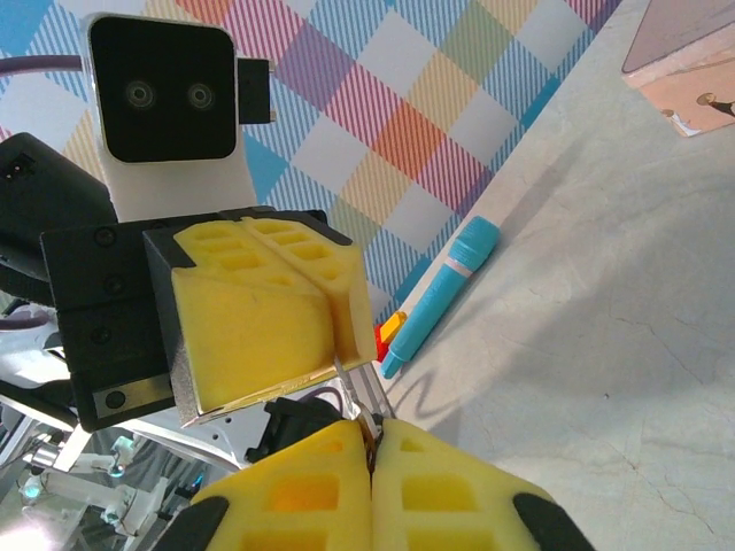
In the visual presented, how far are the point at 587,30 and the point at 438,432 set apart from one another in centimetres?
64.9

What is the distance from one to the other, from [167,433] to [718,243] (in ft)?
1.564

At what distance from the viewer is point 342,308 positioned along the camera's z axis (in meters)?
0.092

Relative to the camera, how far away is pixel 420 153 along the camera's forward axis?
69.9 cm

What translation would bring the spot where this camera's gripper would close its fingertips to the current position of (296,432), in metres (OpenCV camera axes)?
(-0.062, 0.108, 0.324)

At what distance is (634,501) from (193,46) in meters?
0.331

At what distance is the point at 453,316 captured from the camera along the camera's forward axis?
550mm

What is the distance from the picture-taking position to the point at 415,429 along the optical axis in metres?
0.085

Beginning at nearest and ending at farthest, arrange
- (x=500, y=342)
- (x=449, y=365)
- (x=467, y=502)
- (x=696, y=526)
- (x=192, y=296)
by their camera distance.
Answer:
(x=467, y=502), (x=192, y=296), (x=696, y=526), (x=500, y=342), (x=449, y=365)

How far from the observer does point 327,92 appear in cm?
64.8

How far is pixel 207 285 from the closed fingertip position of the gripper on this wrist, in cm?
4.8

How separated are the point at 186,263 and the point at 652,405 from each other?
0.311m

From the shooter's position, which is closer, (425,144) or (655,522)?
(655,522)

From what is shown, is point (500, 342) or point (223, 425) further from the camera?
point (500, 342)

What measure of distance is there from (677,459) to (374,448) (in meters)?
0.274

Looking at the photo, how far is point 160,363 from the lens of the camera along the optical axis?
5.93 inches

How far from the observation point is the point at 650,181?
396 mm

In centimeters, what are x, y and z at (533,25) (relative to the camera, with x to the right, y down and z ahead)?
(25.9, -38.0, 67.6)

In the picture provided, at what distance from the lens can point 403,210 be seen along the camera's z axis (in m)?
0.720

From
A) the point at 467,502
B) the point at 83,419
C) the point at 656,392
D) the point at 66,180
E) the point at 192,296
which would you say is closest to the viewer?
the point at 467,502

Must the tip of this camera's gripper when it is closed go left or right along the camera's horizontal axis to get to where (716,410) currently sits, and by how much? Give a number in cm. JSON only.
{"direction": "right", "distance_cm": 20.5}

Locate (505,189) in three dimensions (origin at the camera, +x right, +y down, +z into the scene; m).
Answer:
(0.193, -0.117, 0.605)

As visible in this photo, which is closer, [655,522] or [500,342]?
[655,522]

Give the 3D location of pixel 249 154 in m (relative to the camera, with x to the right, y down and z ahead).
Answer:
(-0.163, -0.178, 0.653)

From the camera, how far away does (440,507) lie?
72 millimetres

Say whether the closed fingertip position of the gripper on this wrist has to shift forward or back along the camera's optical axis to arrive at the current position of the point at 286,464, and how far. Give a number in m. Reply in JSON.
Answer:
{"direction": "back", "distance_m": 0.020}

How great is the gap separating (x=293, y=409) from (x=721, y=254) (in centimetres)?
36.5
